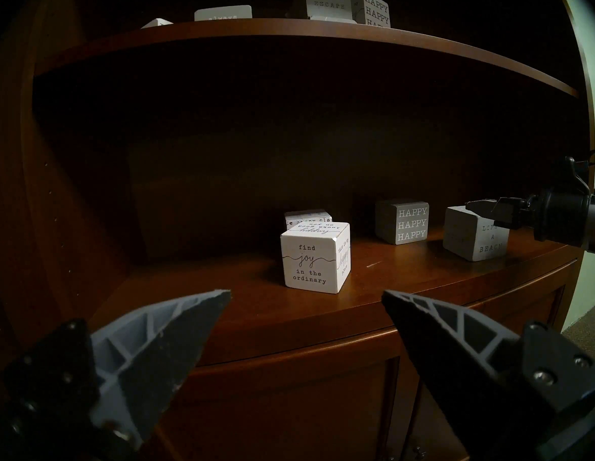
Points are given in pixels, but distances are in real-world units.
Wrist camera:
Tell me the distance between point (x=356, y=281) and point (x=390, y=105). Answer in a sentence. Going straight from point (x=356, y=281) to point (x=390, y=105) covers 0.423 m.
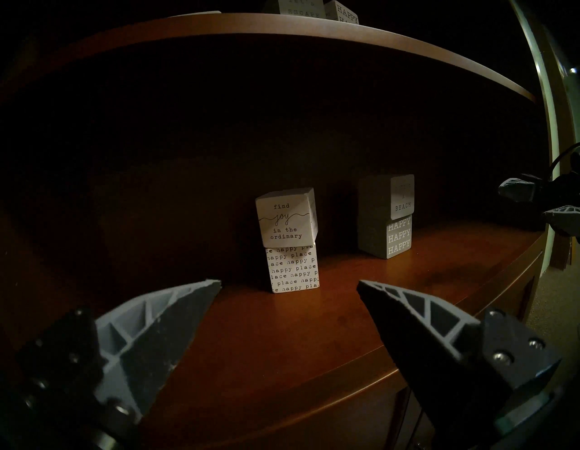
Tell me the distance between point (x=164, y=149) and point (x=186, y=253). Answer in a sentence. Going straight from point (x=164, y=149) to point (x=186, y=253) covers 0.197 m.
